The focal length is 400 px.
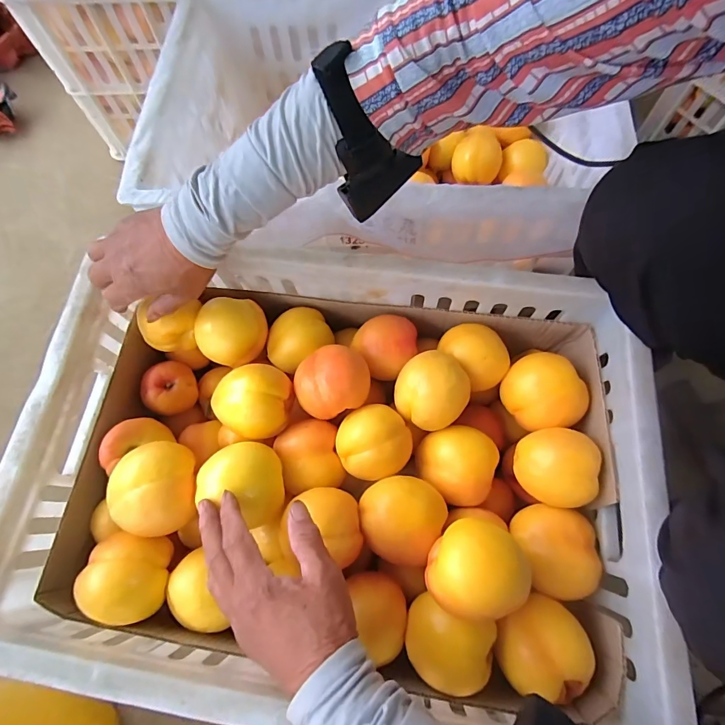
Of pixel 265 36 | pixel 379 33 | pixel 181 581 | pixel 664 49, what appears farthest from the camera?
pixel 265 36

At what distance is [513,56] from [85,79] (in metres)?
0.74

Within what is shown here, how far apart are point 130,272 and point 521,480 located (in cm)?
36.7

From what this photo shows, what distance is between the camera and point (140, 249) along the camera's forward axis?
31.7 centimetres

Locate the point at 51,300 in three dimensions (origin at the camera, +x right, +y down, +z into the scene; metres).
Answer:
(-0.551, -0.110, 0.715)

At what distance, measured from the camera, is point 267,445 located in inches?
14.77

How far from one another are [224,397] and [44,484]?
0.16 meters

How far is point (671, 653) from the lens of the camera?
0.26m

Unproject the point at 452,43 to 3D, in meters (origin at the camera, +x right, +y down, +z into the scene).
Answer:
(0.052, -0.185, 0.234)

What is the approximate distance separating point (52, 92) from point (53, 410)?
2.715 feet

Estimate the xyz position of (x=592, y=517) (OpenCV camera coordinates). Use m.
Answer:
(0.200, 0.135, 0.352)

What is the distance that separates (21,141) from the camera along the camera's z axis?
31.47 inches

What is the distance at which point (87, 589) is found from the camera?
1.037 feet

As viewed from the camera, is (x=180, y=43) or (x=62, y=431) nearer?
(x=62, y=431)

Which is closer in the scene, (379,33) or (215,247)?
(379,33)

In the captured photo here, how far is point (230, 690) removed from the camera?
0.26m

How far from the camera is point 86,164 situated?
0.80 m

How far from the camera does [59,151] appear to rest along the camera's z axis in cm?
79.3

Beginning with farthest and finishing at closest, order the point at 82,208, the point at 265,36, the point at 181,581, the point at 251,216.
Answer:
the point at 82,208, the point at 265,36, the point at 181,581, the point at 251,216

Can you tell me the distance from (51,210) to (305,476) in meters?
0.79

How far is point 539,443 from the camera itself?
0.34m

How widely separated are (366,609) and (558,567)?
0.504 ft

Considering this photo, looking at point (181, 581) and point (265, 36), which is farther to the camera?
point (265, 36)
